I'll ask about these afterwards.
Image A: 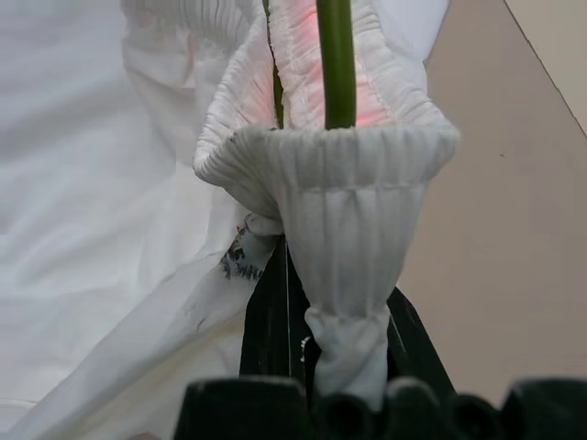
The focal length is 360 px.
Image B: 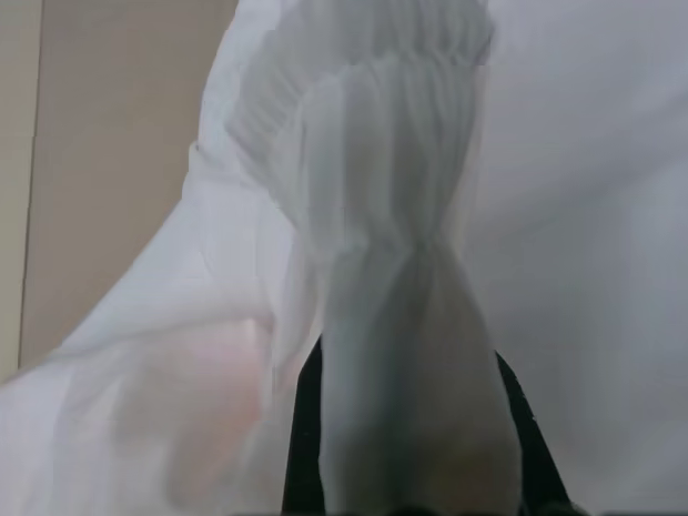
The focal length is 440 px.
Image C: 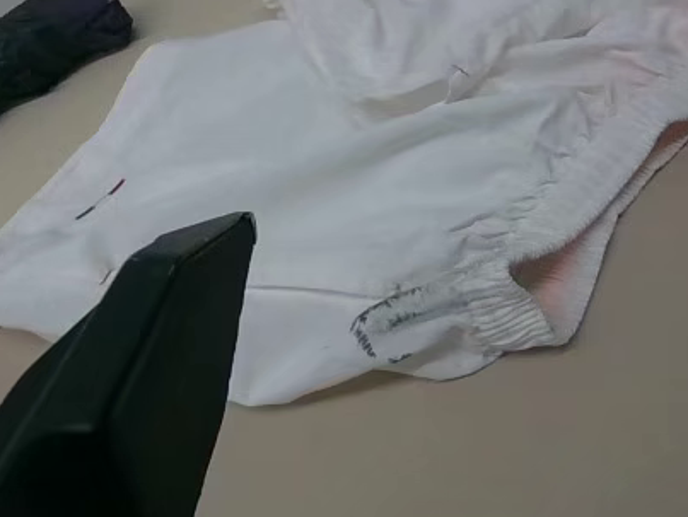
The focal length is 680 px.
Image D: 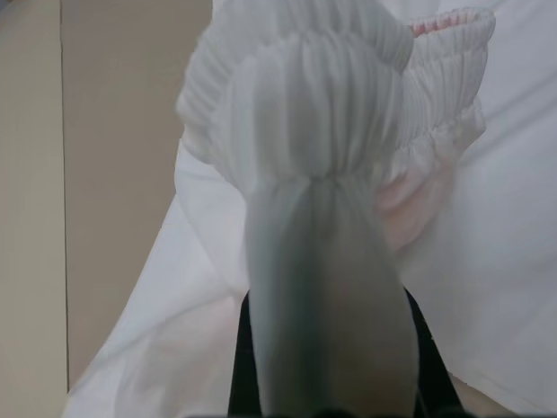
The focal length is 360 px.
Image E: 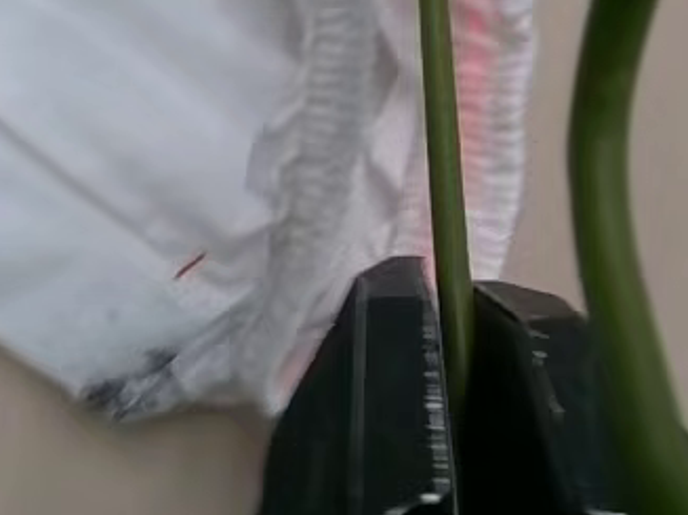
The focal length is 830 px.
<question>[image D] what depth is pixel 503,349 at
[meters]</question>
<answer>About 0.136 meters.</answer>
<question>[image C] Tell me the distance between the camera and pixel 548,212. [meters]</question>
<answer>It's roughly 0.287 meters from the lens.</answer>
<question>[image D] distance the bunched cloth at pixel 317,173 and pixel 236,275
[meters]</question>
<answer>I'd say 0.079 meters.</answer>
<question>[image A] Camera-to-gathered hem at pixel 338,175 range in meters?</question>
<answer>Approximately 0.056 meters.</answer>
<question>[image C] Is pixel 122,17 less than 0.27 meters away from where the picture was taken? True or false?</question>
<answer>False</answer>
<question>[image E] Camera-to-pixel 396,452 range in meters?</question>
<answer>0.062 meters or so.</answer>
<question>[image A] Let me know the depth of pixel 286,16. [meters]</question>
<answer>Pixel 286,16 sits about 0.088 meters away.</answer>
